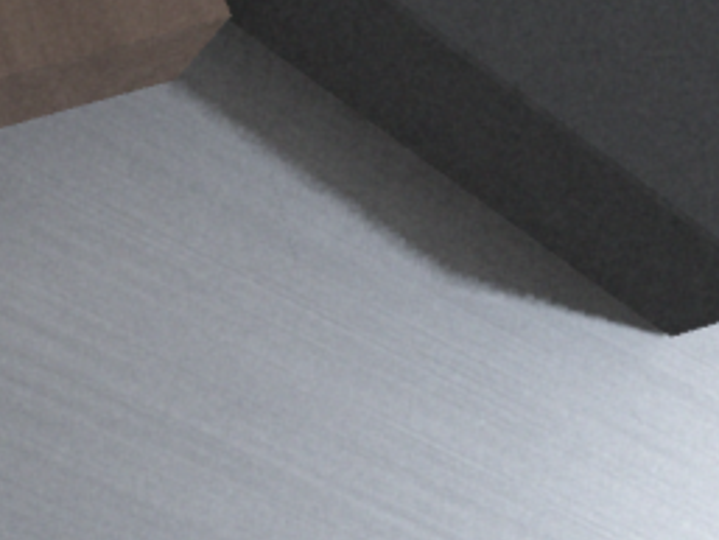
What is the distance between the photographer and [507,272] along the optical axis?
0.922ft

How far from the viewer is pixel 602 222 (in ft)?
0.872

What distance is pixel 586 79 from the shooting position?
0.251m

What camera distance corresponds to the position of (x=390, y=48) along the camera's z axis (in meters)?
0.254
